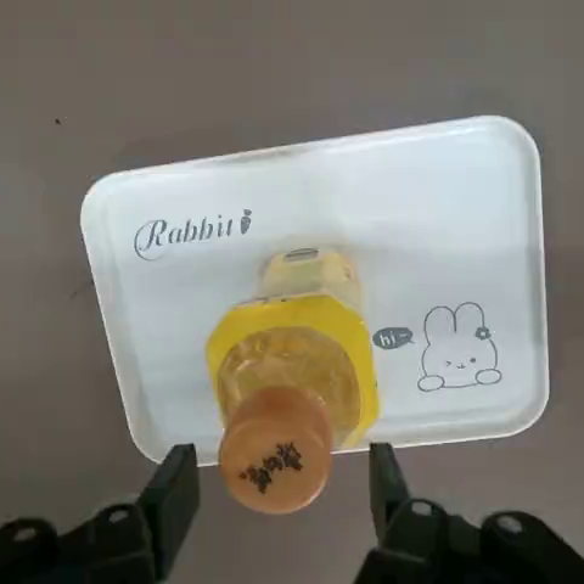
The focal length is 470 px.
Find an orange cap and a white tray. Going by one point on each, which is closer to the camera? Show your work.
Orange cap: at (276, 444), depth ~ 11.8 cm
White tray: at (430, 206), depth ~ 31.4 cm
Comparison: 11.8 < 31.4
Answer: orange cap
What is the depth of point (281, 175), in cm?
31.6
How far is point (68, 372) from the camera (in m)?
0.358
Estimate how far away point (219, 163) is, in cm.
31.6
